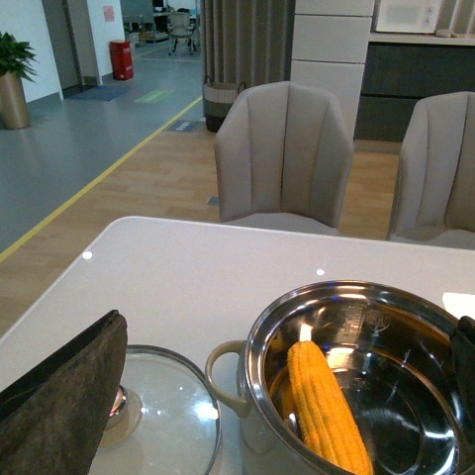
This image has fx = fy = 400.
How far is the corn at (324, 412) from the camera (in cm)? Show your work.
Real span ≈ 4.6 cm
Endpoints: (299, 423), (347, 403)
Apparent span = √((347 - 299)² + (423 - 403)²) = 52 px
Distance from the camera = focal length · real span / apparent span = 400 · 4.6 / 52 = 35.4 cm
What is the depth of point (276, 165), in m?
1.453
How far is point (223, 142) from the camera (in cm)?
134.3
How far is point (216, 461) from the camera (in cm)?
41.3
